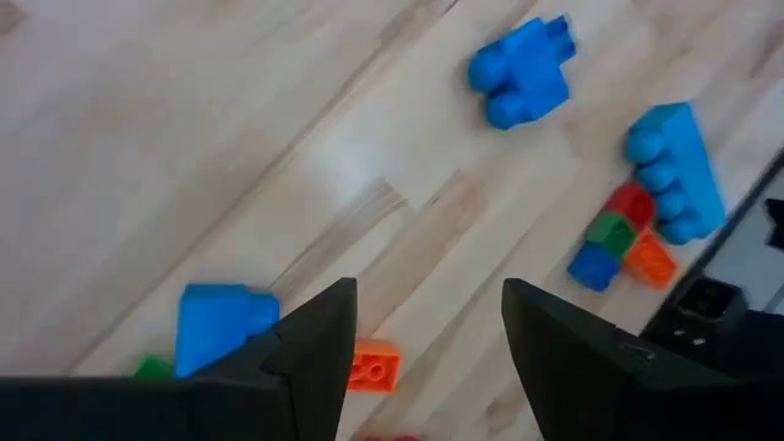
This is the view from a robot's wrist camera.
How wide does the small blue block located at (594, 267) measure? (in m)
0.036 meters.
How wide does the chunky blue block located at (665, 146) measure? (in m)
0.064 meters.
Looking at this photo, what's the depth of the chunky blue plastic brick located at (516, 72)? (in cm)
27.9 centimeters.
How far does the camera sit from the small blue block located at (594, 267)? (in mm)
346 millimeters.
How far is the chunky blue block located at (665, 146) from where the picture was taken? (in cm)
34.1 centimeters.
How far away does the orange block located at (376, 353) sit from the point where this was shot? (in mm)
284 millimeters.
